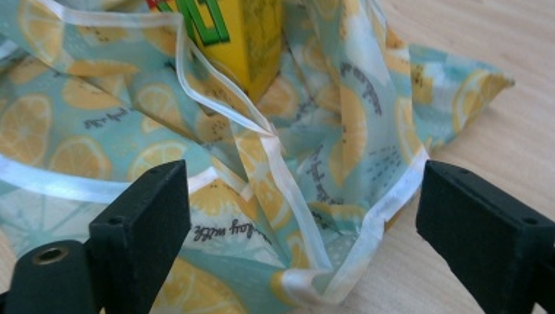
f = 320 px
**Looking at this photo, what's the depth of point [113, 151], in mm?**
171 mm, roughly.

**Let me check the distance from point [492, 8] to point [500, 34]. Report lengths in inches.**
That's roughly 1.3 in.

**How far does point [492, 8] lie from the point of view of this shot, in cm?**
About 25.9 cm from the camera.

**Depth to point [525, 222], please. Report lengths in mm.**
I'd say 63 mm.

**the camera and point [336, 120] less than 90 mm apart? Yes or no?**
No.

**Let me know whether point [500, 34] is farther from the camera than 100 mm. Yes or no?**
Yes.

